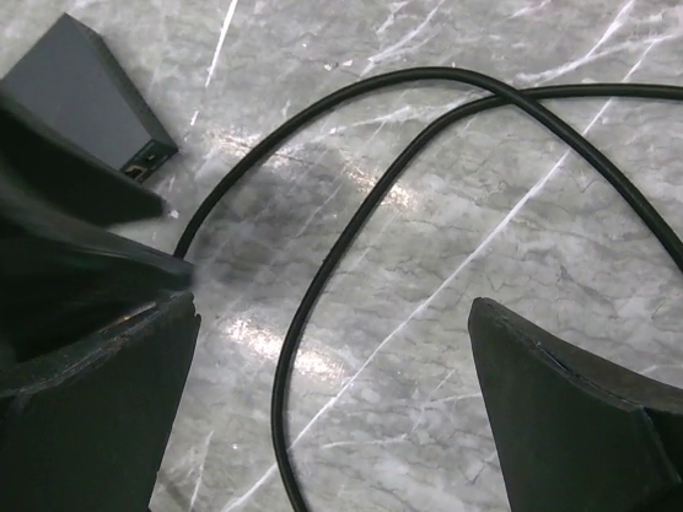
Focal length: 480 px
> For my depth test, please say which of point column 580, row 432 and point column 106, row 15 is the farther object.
Point column 106, row 15.
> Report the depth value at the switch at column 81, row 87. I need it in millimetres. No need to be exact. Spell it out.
Two hundred seventy-two millimetres.
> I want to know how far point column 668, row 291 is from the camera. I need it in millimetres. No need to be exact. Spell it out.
Two hundred fifteen millimetres.
